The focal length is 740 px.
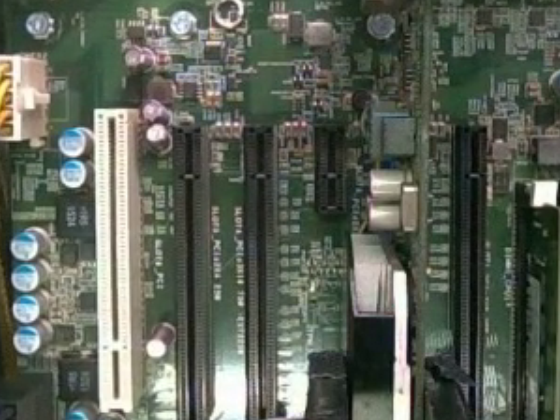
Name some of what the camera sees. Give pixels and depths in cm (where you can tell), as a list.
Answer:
- gpu (386, 317)
- motherboard (126, 64): 21.9 cm

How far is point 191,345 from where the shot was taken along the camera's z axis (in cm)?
22.6

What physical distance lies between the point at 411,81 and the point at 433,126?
1.5 cm

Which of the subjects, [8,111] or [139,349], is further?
[139,349]

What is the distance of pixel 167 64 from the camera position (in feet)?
0.718

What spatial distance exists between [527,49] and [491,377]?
0.100 m

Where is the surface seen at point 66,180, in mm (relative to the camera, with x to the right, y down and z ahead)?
(-61, -9, 220)

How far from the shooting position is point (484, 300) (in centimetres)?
22.0

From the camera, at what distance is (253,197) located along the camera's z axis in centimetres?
22.0

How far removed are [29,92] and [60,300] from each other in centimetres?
6.3

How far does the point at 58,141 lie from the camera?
21.9 cm

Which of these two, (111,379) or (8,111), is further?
(111,379)

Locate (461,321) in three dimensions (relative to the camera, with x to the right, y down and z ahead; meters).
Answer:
(0.055, 0.033, 0.221)

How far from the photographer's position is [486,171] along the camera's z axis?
215 mm

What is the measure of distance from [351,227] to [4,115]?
0.329ft

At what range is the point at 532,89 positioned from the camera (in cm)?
21.3

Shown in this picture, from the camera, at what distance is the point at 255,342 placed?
0.227m
